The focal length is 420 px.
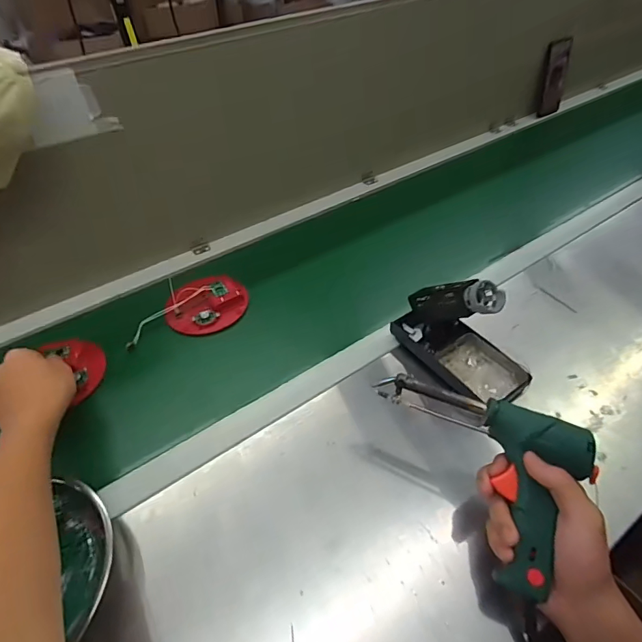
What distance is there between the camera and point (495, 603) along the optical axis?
15.21 inches

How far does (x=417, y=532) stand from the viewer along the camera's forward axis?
402 mm

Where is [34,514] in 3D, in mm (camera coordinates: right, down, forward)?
(-222, 150, 328)

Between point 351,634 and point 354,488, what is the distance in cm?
12.0

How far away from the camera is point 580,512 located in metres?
0.327

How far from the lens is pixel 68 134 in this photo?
0.555 meters

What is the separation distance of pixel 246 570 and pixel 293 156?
3.361ft

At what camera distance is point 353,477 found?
17.24 inches

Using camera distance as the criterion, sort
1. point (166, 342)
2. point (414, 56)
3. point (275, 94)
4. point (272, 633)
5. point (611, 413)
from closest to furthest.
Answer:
point (272, 633), point (611, 413), point (166, 342), point (414, 56), point (275, 94)

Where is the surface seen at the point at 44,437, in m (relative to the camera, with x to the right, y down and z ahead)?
(-0.257, 0.109, 0.393)

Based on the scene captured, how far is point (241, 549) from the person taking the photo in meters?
0.394

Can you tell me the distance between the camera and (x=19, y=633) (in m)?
0.256

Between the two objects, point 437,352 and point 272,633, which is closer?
point 272,633

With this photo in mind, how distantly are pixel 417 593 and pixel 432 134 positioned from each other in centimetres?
93.8

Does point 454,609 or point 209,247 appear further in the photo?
point 209,247

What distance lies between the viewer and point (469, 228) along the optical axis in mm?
923

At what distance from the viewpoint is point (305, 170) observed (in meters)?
1.162

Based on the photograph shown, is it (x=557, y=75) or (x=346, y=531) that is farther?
(x=557, y=75)

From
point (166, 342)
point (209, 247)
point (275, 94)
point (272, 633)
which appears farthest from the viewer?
point (275, 94)

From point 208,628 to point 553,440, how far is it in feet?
1.082

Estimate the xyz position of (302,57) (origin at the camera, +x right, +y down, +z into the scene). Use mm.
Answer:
(-45, -641, 1030)

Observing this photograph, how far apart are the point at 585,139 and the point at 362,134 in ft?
2.142

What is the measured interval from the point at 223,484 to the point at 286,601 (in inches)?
4.99
